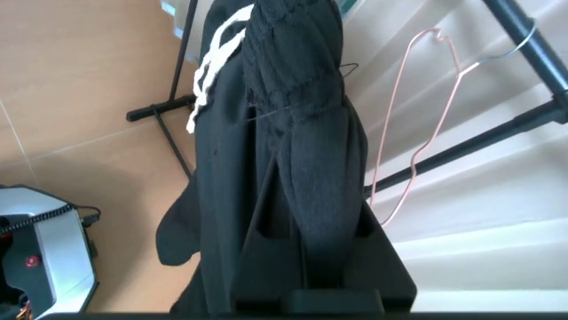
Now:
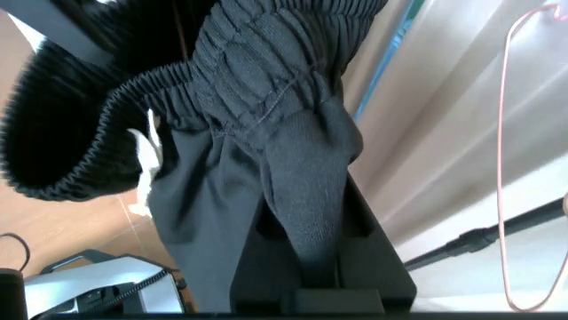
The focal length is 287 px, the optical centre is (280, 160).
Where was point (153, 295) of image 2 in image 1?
[52, 229]
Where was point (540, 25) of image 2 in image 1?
[429, 42]
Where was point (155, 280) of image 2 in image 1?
[57, 214]
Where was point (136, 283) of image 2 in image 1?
[32, 215]
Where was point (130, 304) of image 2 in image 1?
[21, 236]
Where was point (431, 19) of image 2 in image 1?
[362, 14]
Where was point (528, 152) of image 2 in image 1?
[406, 138]
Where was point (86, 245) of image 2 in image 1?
out of view
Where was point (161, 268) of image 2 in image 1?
[64, 203]
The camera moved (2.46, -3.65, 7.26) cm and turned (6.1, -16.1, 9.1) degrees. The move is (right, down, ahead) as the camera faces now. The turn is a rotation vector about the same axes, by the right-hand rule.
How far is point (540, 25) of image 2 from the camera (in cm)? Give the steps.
Same point in image 1: (429, 42)
Lens distortion: too large to triangulate
Estimated depth ≈ 43.5 cm
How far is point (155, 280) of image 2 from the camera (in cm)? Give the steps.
Same point in image 1: (57, 214)
Lens distortion: small
With the camera's turn undone = (57, 214) rotated by (-6.1, 16.1, -9.1) degrees = (173, 261)
Shift in y = 261 − 280 = -19 px
Pixels from centre = 261 − 160 = 101 px
Depth = (focal length × move down − pixels from centre × move ahead) / shift = (287 × (-3.65) − 101 × 7.26) / (-19) = (-1047.55 − 733.26) / (-19) = -1780.81 / (-19) = 93.7 cm
